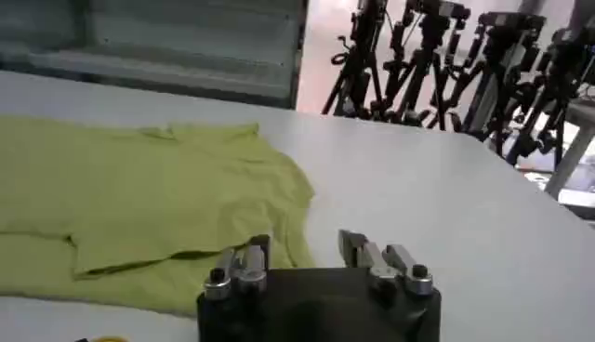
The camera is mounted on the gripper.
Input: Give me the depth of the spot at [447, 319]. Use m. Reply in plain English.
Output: From where the picture was taken, the spot at [447, 319] is about 0.25 meters away.
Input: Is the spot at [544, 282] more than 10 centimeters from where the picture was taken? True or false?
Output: True
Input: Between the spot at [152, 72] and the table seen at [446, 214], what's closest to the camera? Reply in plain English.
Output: When the spot at [152, 72] and the table seen at [446, 214] are compared by distance to the camera, the closer is the table seen at [446, 214].
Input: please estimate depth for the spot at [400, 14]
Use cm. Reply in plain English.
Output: The z-distance from the camera to the spot at [400, 14] is 148 centimeters.
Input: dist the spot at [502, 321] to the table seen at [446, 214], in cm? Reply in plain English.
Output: distance from the spot at [502, 321] to the table seen at [446, 214] is roughly 16 centimeters
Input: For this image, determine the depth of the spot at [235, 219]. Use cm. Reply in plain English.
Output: Looking through the camera, the spot at [235, 219] is about 32 centimeters away.
